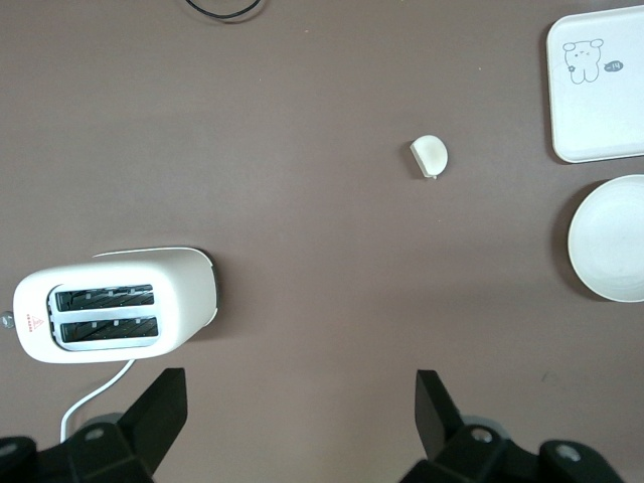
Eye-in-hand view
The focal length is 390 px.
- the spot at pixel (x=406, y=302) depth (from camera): 25.5 inches
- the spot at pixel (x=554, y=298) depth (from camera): 25.2 inches
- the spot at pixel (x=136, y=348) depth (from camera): 19.9 inches
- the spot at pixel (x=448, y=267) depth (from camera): 25.2 inches
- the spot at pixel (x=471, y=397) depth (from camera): 25.9 inches
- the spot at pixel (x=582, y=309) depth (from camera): 25.2 inches
